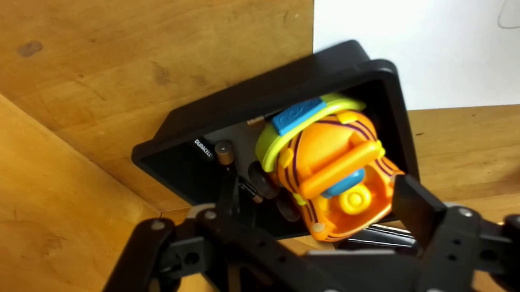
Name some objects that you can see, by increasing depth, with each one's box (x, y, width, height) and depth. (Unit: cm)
black plastic bin: [132, 41, 287, 197], 14.3 cm
orange toy car: [256, 94, 147, 147], 16.0 cm
white paper sheet: [314, 0, 206, 110], 18.5 cm
Duracell battery: [247, 111, 33, 16], 21.4 cm
Duracell battery: [188, 137, 27, 25], 24.3 cm
Duracell battery: [214, 141, 49, 62], 24.5 cm

